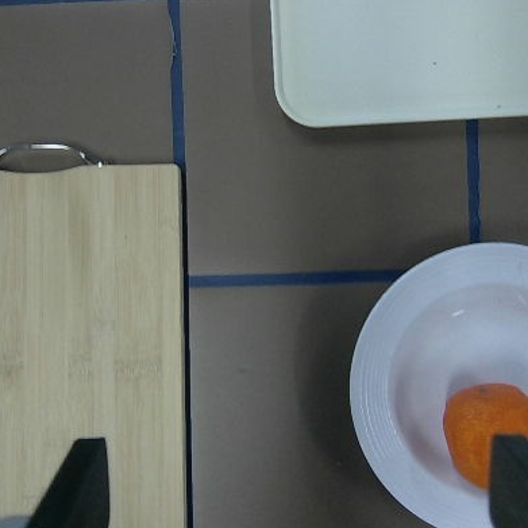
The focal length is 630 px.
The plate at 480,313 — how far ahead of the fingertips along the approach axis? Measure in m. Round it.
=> 0.34 m.
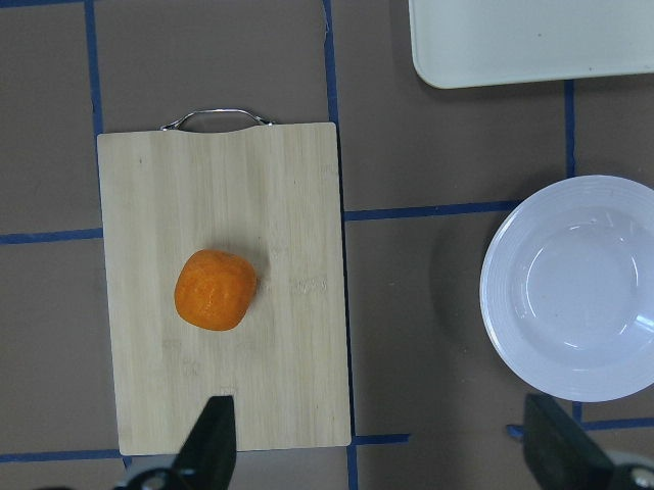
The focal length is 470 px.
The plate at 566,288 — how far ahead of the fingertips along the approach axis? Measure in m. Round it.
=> 0.34 m.
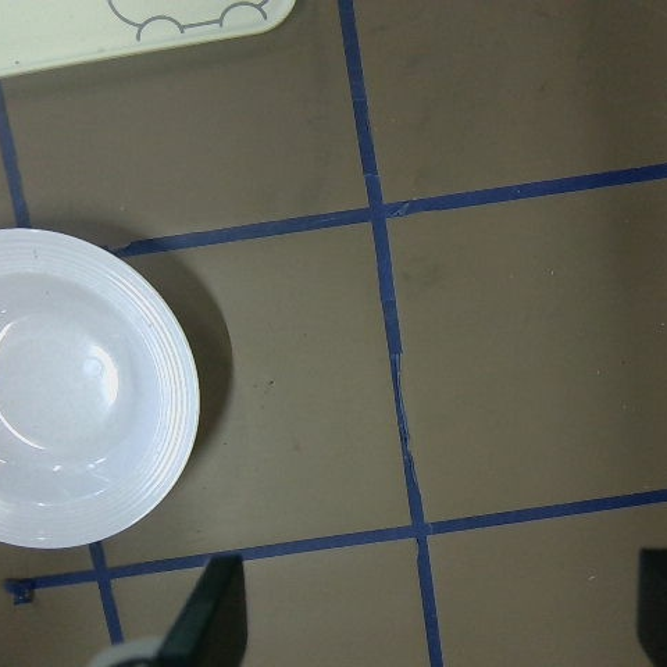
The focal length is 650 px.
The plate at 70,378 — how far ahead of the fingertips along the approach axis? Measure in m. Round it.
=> 0.31 m.
